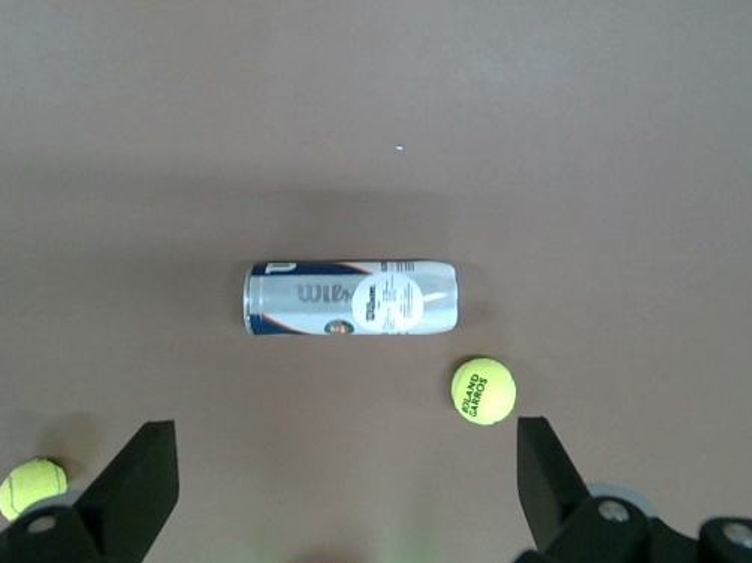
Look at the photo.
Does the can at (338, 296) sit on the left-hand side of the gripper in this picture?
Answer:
yes
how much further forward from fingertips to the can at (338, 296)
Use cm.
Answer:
40.0 centimetres
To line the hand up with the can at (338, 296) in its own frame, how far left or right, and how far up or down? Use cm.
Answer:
left: 3.2 centimetres; down: 6.5 centimetres
